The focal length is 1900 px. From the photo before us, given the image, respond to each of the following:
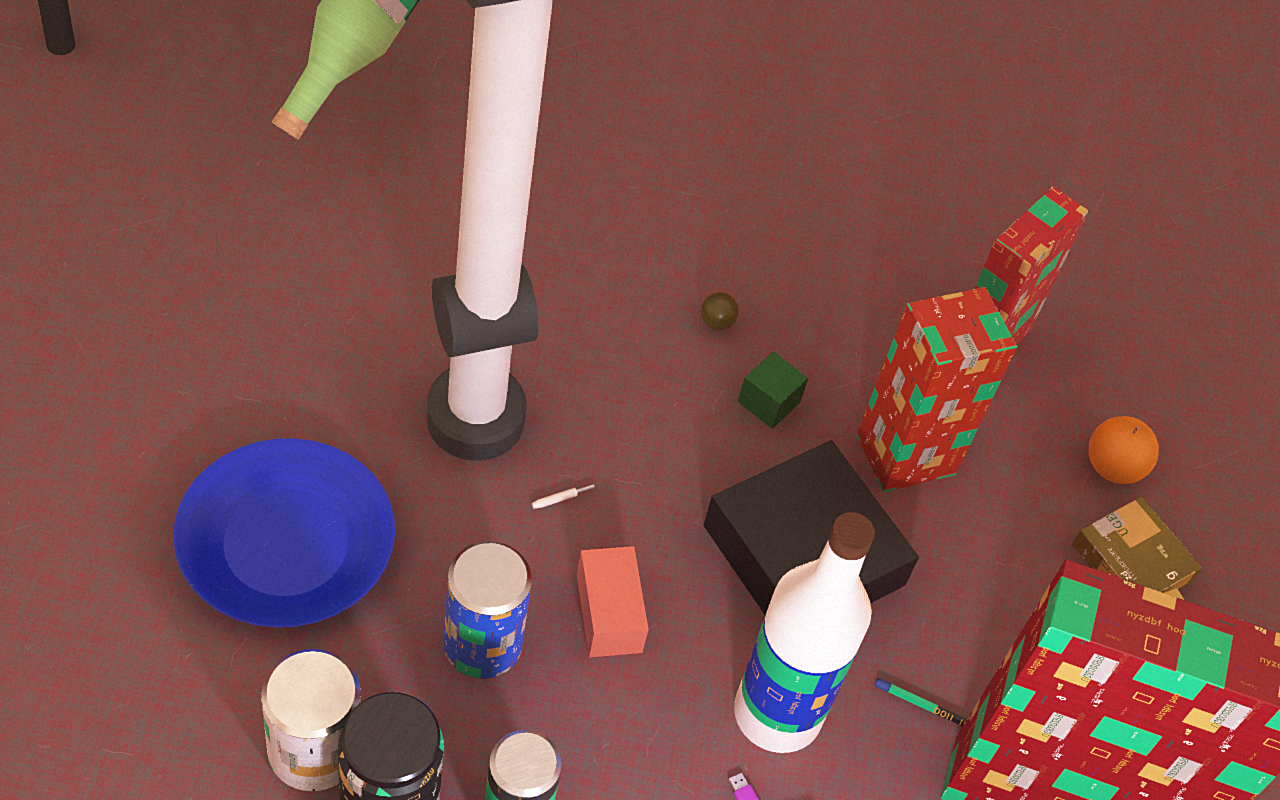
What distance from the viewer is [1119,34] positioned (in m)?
2.111

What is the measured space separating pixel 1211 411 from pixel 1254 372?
0.073m

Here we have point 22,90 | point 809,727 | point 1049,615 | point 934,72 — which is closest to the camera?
point 1049,615

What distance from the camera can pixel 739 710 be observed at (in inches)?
61.92

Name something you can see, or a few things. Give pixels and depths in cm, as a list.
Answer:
- plate [284,532]: 163.1 cm
- box [800,523]: 164.0 cm

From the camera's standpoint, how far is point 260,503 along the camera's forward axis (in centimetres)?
164.4

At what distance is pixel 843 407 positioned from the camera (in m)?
1.780

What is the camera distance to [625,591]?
1.594m

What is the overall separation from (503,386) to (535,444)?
0.086 meters

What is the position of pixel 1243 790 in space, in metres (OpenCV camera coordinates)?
(0.445, 0.288, 1.402)

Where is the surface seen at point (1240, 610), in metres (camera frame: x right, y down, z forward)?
(0.539, 0.189, 1.706)

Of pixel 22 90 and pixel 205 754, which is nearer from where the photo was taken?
pixel 205 754

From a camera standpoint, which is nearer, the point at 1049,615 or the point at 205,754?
the point at 1049,615

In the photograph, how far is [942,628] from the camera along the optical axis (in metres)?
1.659

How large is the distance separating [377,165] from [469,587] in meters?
0.557

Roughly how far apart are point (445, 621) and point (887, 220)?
658 millimetres

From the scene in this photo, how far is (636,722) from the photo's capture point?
157.5 centimetres

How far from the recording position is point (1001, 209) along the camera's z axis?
1.943 meters
